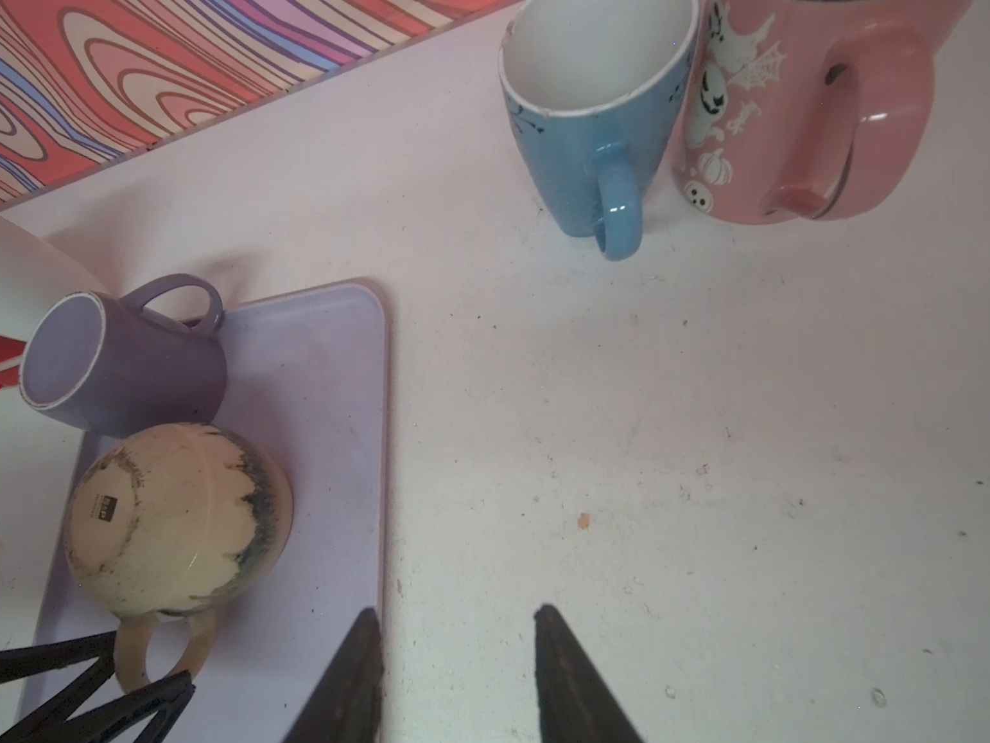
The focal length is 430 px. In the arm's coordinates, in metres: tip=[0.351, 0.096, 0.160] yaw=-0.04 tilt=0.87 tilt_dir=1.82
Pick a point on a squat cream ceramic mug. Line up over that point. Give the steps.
Squat cream ceramic mug: pixel (176, 526)
Spot straight below the gripper: (535, 586)
Offset right in the picture ~ -0.161 m
Offset up in the picture ~ 0.028 m
Picture right, in the arm's axes = (cos(yaw), sin(yaw)) = (cos(-0.04), sin(-0.04)) = (0.999, -0.040)
Picture up, in the arm's axes = (-sin(yaw), cos(yaw)) = (0.040, 0.999)
Move = offset right * picture right + offset up * picture up = -0.161 * (0.999, -0.040) + 0.028 * (0.040, 0.999) = (-0.160, 0.034) m
New position = tip + move = (0.351, 0.096) + (-0.160, 0.034) = (0.191, 0.130) m
Length of the move = sqrt((-0.160)**2 + 0.034**2) = 0.164 m
Lined up before the move (within 0.02 m)? 0.164 >= 0.02, so no
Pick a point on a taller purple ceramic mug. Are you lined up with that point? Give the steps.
Taller purple ceramic mug: pixel (121, 371)
Spot straight below the gripper: (535, 586)
Offset right in the picture ~ -0.232 m
Offset up in the picture ~ 0.114 m
Picture right, in the arm's axes = (cos(yaw), sin(yaw)) = (cos(-0.04), sin(-0.04)) = (0.999, -0.040)
Picture up, in the arm's axes = (-sin(yaw), cos(yaw)) = (0.040, 0.999)
Move = offset right * picture right + offset up * picture up = -0.232 * (0.999, -0.040) + 0.114 * (0.040, 0.999) = (-0.227, 0.123) m
New position = tip + move = (0.351, 0.096) + (-0.227, 0.123) = (0.124, 0.219) m
Length of the move = sqrt((-0.227)**2 + 0.123**2) = 0.258 m
Lined up (within 0.02 m)? 0.258 >= 0.02, so no
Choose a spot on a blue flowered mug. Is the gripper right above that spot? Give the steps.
Blue flowered mug: pixel (596, 60)
Spot straight below the gripper: (535, 586)
Offset right in the picture ~ 0.060 m
Offset up in the picture ~ 0.239 m
Picture right, in the arm's axes = (cos(yaw), sin(yaw)) = (cos(-0.04), sin(-0.04)) = (0.999, -0.040)
Picture up, in the arm's axes = (-sin(yaw), cos(yaw)) = (0.040, 0.999)
Move = offset right * picture right + offset up * picture up = 0.060 * (0.999, -0.040) + 0.239 * (0.040, 0.999) = (0.070, 0.236) m
New position = tip + move = (0.351, 0.096) + (0.070, 0.236) = (0.421, 0.332) m
Length of the move = sqrt(0.070**2 + 0.236**2) = 0.246 m
Lined up (within 0.02 m)? 0.246 >= 0.02, so no
